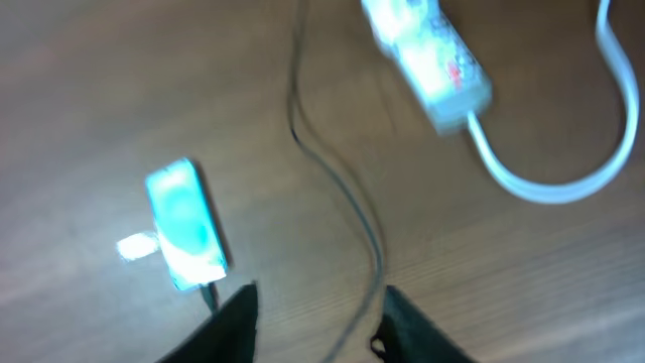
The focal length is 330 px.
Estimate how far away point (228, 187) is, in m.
0.400
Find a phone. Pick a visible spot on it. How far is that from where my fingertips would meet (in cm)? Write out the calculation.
Where the fingertips would meet: pixel (318, 300), depth ≈ 9.5 cm
Phone: pixel (184, 221), depth ≈ 39.5 cm
Ahead = object depth − fingertip depth = 39.5 − 9.5 = 30.0 cm
Right of the fingertips ≈ -16.2 cm
Down from the fingertips ≈ 1.4 cm
Total distance = √(ahead² + right² + down²) = √(30.0² + (-16.2)² + 1.4²) = 34.1 cm
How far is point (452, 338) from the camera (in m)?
0.317
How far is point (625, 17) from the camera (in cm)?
35.1
